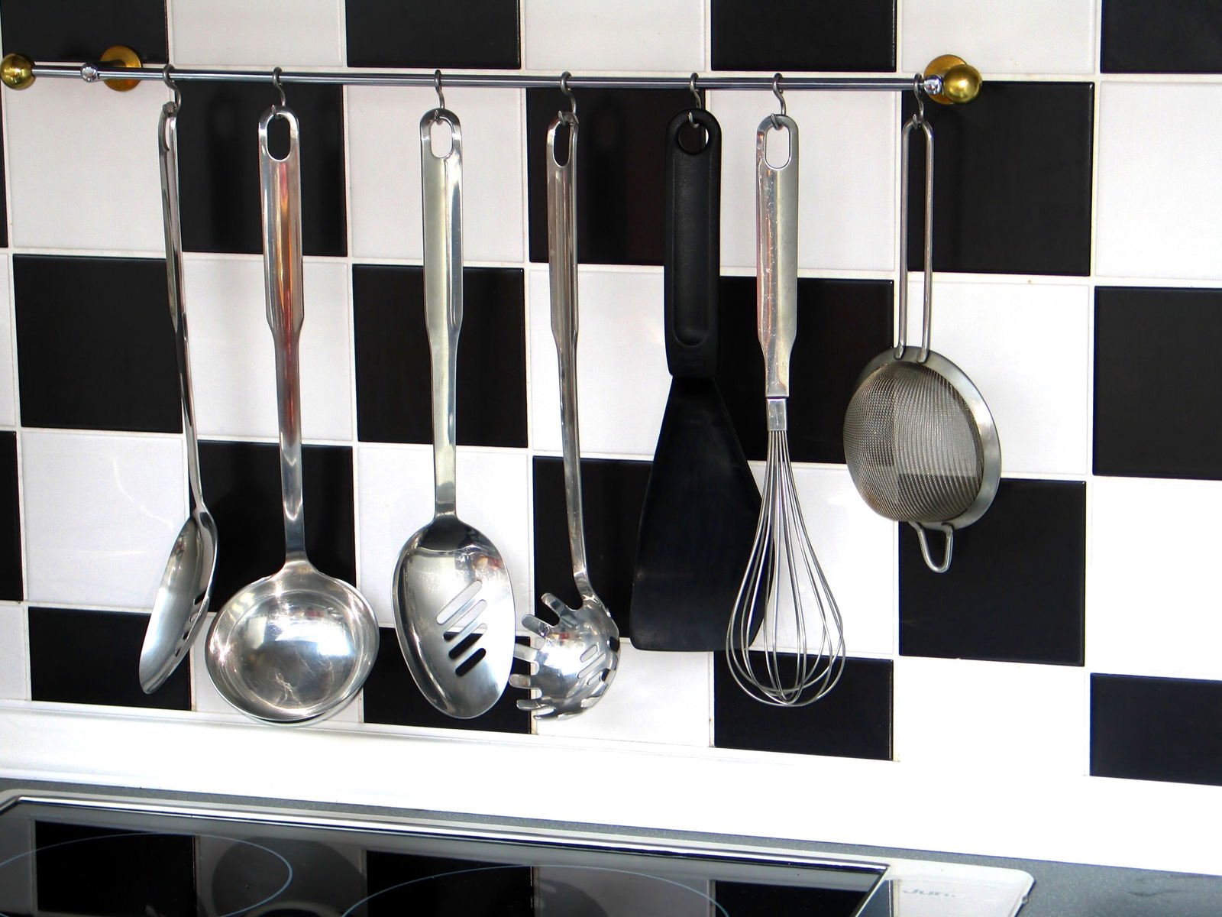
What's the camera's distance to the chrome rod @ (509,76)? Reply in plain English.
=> The chrome rod @ (509,76) lies at roughly 109.6 cm from the camera.
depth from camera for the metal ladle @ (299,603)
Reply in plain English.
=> From the lens, the metal ladle @ (299,603) is about 115.5 cm away.
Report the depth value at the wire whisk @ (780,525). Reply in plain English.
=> The wire whisk @ (780,525) appears at a camera distance of 110.0 cm.
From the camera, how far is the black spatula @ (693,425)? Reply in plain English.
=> Relative to the camera, the black spatula @ (693,425) sits at a depth of 108.8 cm.
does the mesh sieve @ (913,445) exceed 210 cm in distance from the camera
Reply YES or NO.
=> NO
